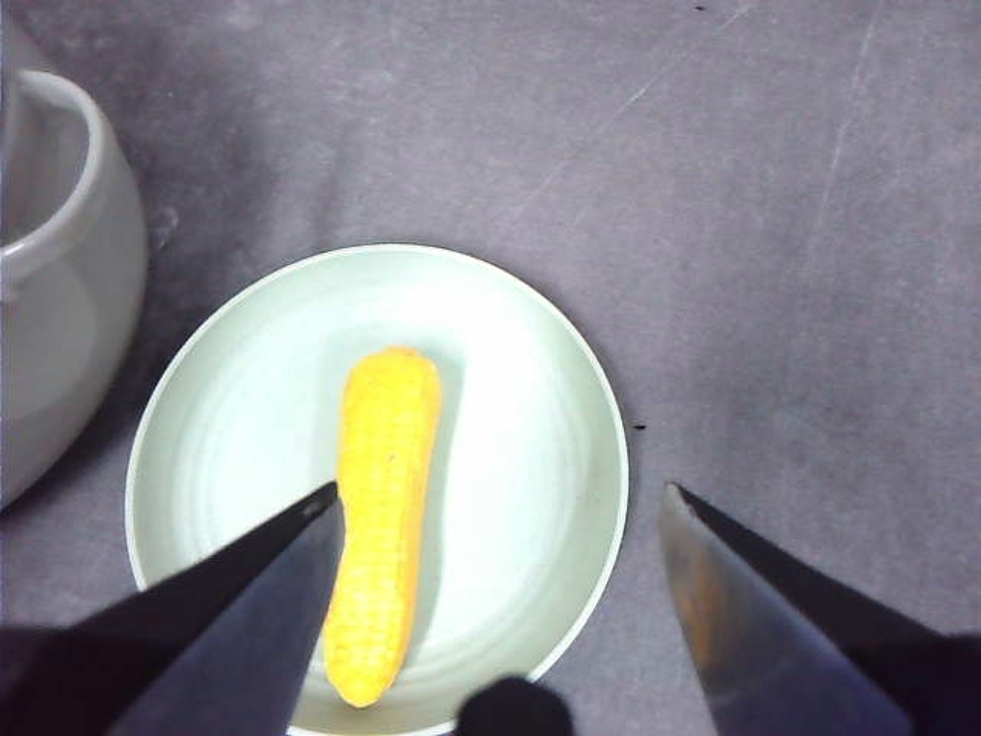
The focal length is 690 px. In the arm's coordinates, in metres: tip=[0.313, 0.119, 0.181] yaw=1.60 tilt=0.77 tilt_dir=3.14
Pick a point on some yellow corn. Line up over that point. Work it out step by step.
Yellow corn: at (380, 511)
Going straight down, the gripper lands at: (487, 583)
Gap right in the image ≈ -0.041 m
Gap up in the image ≈ 0.022 m
Image right, in the arm's axes = (cos(yaw), sin(yaw)) = (cos(1.60), sin(1.60)) = (-0.029, 1.000)
Image up, in the arm's axes = (-sin(yaw), cos(yaw)) = (-1.000, -0.029)
Move = gap right · image right + gap up · image up = -0.041 · (-0.029, 1.000) + 0.022 · (-1.000, -0.029) = (-0.021, -0.042) m
Goal = tip + move = (0.313, 0.119) + (-0.021, -0.042) = (0.292, 0.077) m
Length of the move = √((-0.021)² + (-0.042)²) = 0.047 m
Lined up already (within 0.02 m)? 0.047 ≥ 0.02, so no
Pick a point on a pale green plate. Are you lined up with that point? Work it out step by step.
Pale green plate: at (523, 413)
Going straight down, the gripper lands at: (487, 583)
Gap right in the image ≈ 0.014 m
Gap up in the image ≈ 0.073 m
Image right, in the arm's axes = (cos(yaw), sin(yaw)) = (cos(1.60), sin(1.60)) = (-0.029, 1.000)
Image up, in the arm's axes = (-sin(yaw), cos(yaw)) = (-1.000, -0.029)
Move = gap right · image right + gap up · image up = 0.014 · (-0.029, 1.000) + 0.073 · (-1.000, -0.029) = (-0.073, 0.012) m
Goal = tip + move = (0.313, 0.119) + (-0.073, 0.012) = (0.240, 0.131) m
Length of the move = √((-0.073)² + 0.012²) = 0.074 m
Lined up (within 0.02 m)? 0.074 ≥ 0.02, so no
